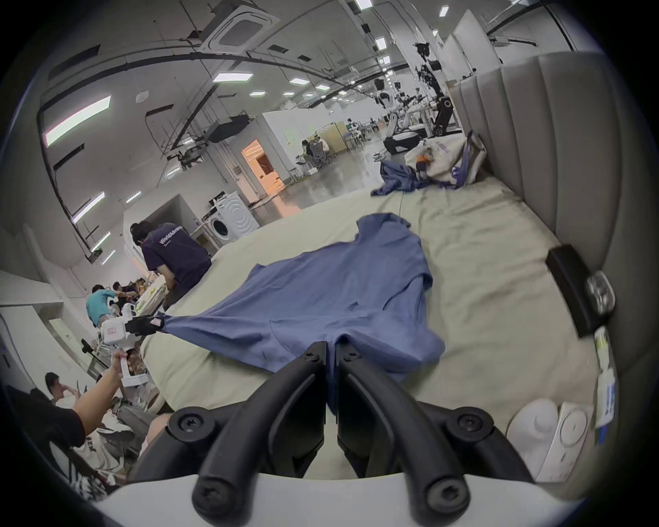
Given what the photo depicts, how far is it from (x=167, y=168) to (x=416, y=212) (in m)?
8.62

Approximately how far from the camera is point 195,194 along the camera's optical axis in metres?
6.14

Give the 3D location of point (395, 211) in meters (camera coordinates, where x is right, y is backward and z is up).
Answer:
(0.215, -0.597, 0.171)

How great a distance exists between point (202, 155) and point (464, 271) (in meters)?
9.21

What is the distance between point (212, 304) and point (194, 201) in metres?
7.60

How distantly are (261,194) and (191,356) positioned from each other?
7803mm

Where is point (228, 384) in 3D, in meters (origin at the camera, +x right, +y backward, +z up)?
(-0.225, -0.346, -0.271)

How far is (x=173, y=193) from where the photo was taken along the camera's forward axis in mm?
5504

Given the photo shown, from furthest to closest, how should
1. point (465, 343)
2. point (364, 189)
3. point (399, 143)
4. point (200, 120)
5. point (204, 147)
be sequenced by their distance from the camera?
point (204, 147) > point (200, 120) > point (399, 143) > point (364, 189) > point (465, 343)

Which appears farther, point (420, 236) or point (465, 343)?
point (420, 236)

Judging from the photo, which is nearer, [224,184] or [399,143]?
[399,143]

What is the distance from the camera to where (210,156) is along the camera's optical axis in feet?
20.73

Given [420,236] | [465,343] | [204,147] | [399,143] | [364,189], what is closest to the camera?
[465,343]

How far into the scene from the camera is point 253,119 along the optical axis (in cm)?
570.4

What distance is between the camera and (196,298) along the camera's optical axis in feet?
2.97

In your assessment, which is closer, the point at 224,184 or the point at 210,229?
the point at 210,229

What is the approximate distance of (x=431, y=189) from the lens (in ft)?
1.96

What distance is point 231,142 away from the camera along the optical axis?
21.189 feet

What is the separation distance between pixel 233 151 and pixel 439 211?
29.091 ft

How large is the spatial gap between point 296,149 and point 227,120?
286.7 centimetres

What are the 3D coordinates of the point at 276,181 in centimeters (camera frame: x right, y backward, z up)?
(-207.3, -712.0, 325.4)

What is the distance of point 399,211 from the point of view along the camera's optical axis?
584 mm

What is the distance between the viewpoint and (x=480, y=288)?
0.26 m
